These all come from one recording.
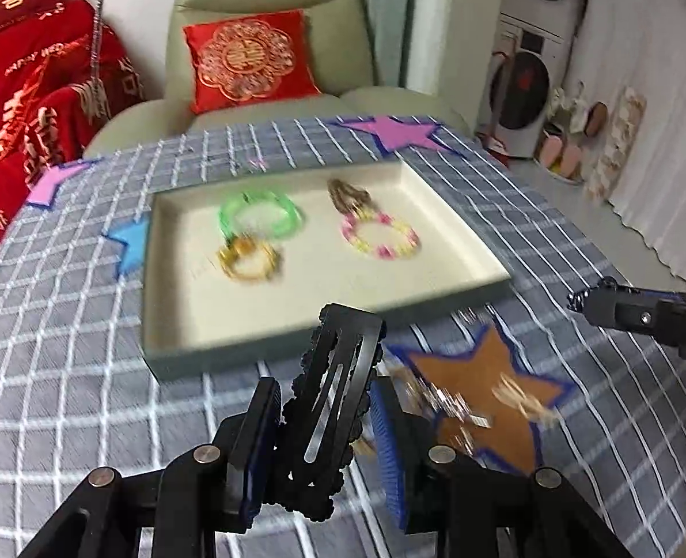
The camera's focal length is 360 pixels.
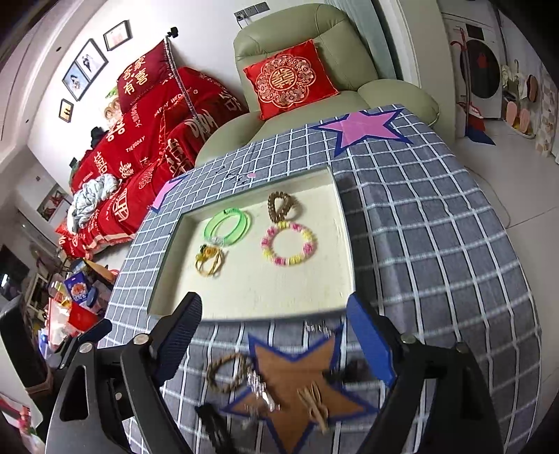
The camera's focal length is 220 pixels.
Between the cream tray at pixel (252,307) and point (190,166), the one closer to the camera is the cream tray at pixel (252,307).
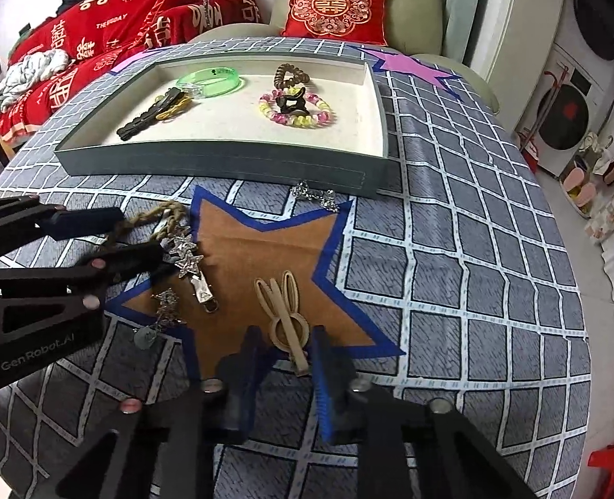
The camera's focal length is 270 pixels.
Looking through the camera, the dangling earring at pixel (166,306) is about 0.12 m away.
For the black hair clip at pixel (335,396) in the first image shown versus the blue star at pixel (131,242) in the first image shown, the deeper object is the blue star.
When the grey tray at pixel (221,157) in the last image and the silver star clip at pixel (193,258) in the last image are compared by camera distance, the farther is the grey tray.
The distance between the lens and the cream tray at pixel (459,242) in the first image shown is 0.34 m.
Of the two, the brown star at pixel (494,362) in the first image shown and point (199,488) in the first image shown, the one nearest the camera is point (199,488) in the first image shown.
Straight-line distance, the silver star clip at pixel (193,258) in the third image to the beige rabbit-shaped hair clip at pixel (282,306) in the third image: 0.06 m.
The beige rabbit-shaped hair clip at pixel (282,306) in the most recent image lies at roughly 0.13 m from the camera.
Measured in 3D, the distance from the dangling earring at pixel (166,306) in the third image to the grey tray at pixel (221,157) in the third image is 0.10 m.
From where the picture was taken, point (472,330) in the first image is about 0.27 m away.
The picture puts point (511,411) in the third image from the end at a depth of 0.22 m.
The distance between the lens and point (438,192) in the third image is 0.19 m.
